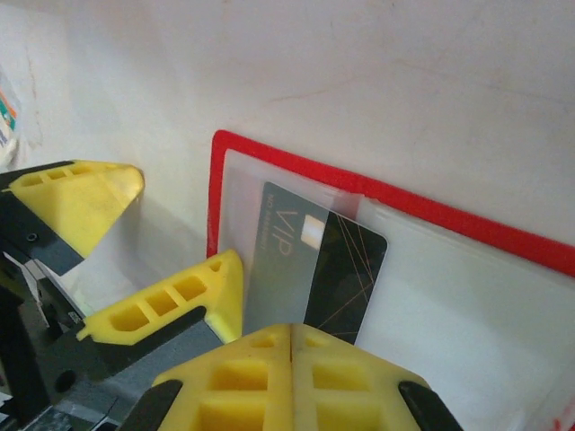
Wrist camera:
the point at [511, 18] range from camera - 8.5 cm
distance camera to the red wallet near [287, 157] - 13.6 cm
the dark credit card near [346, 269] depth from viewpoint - 13.0 cm
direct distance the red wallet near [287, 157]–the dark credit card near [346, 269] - 4.8 cm
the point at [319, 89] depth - 12.2 cm
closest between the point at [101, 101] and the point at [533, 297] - the point at [533, 297]
